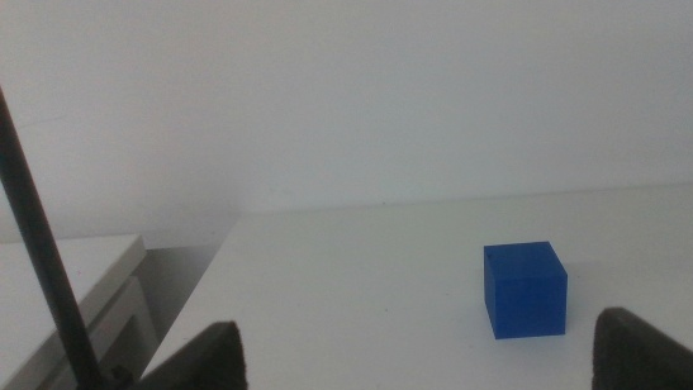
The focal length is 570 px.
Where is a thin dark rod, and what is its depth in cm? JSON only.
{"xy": [46, 262], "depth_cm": 42.9}
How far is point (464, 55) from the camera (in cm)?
59.5
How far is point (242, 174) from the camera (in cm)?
65.2
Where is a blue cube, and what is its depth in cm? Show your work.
Pixel: (525, 272)
Edges: (523, 243), (529, 336)
Apparent size = sqrt((529 - 523)**2 + (336 - 243)**2) = 93 px
Physical size ~ 7.2 cm
Depth = focal length * physical size / apparent size = 570 * 7.2 / 93 = 44.1 cm
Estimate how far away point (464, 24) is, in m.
0.583
